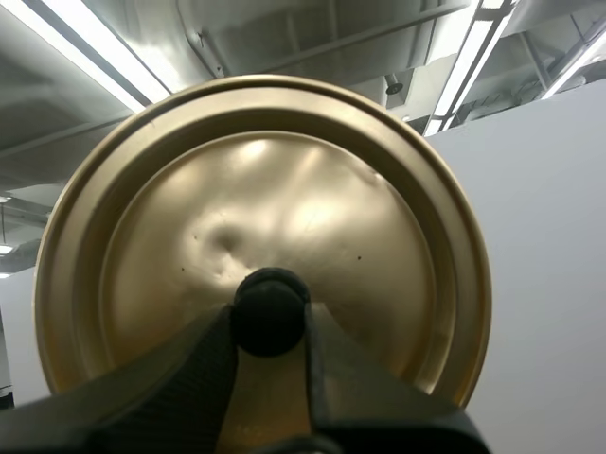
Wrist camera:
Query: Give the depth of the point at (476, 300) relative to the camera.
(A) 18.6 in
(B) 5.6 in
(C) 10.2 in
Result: B
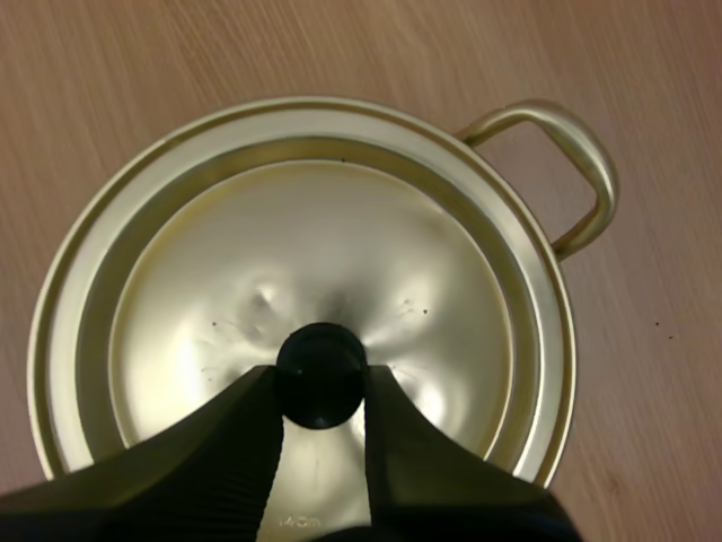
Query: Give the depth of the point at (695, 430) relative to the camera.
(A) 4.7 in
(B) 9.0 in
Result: B
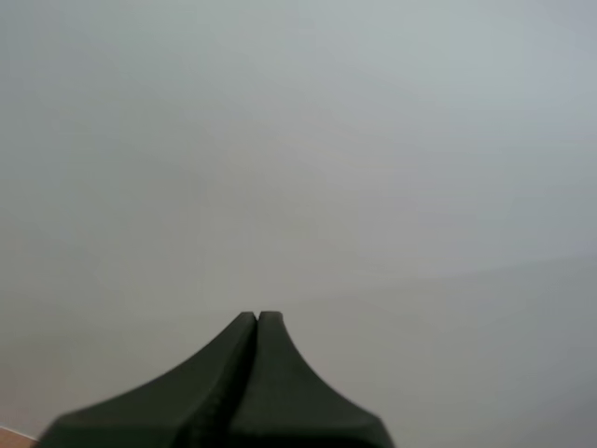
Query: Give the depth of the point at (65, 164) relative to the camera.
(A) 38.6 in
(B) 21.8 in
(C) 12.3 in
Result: C
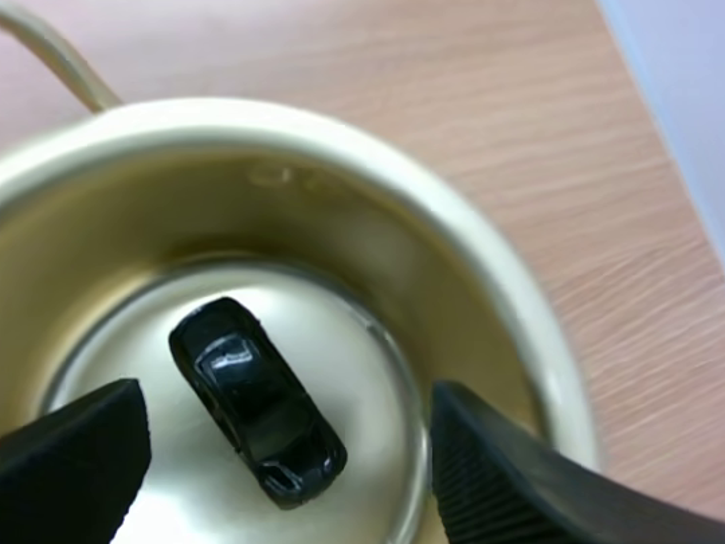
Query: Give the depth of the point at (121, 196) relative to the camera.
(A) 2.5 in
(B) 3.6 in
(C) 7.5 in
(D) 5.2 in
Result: D
